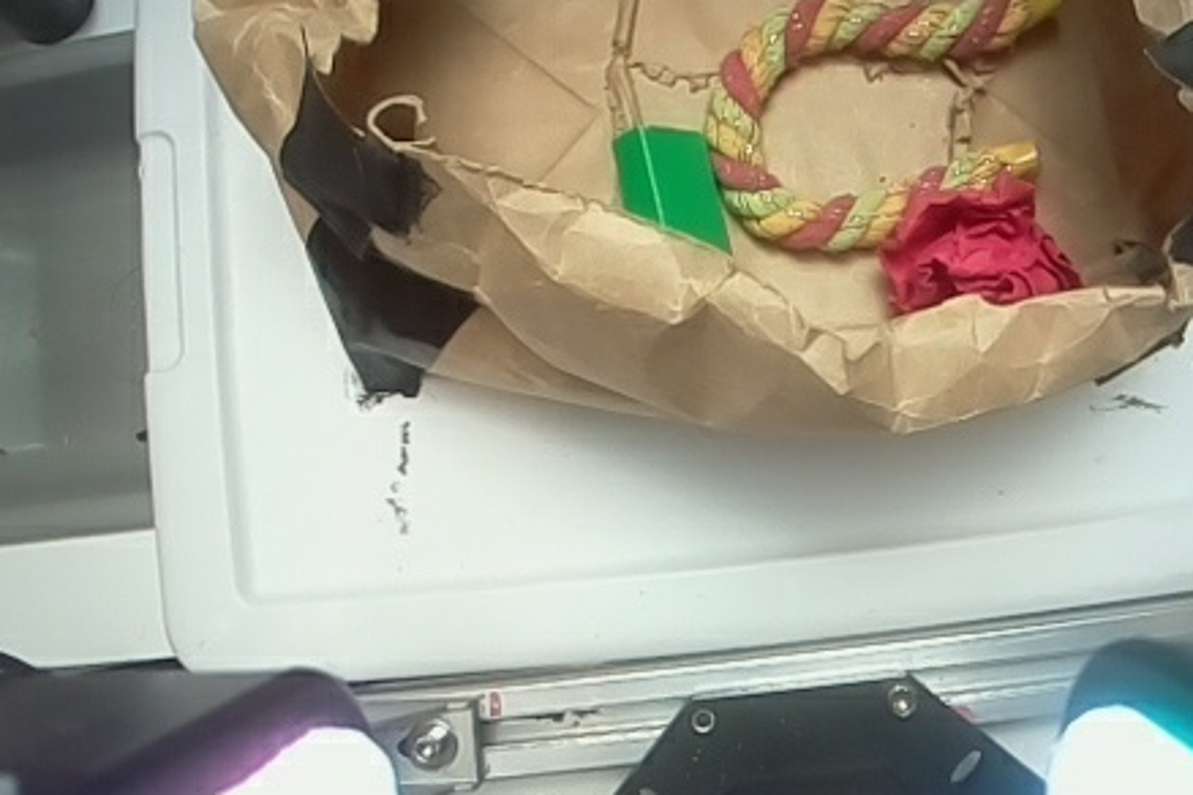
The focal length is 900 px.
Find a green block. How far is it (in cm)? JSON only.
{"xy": [668, 178], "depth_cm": 26.7}
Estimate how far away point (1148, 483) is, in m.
0.285
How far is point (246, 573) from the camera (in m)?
0.287
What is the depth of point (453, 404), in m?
0.290
